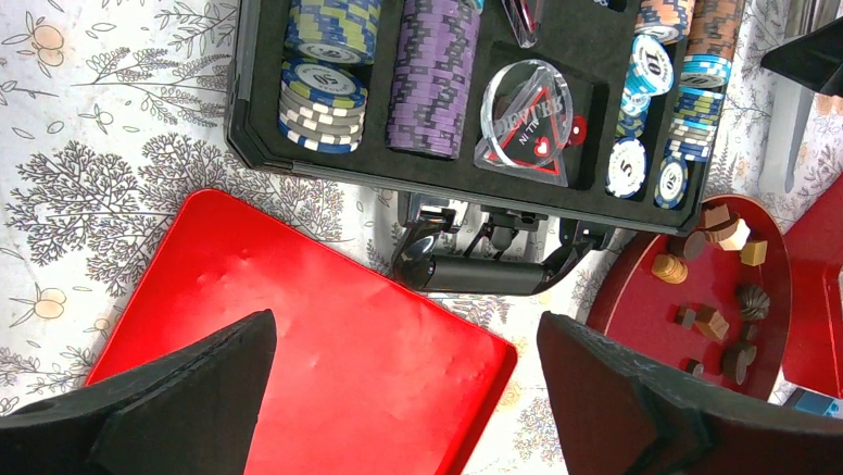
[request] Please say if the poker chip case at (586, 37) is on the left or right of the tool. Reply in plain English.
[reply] For the poker chip case, it's right.
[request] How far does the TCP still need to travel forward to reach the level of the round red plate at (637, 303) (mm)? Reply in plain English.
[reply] Approx. 158 mm.
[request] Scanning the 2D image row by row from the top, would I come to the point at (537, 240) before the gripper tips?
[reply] Yes.
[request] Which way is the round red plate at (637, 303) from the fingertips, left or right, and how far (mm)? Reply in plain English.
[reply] Estimate: 200 mm to the right.
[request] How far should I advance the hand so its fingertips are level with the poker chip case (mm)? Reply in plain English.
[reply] 195 mm.
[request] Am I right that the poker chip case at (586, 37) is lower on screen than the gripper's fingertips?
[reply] No.
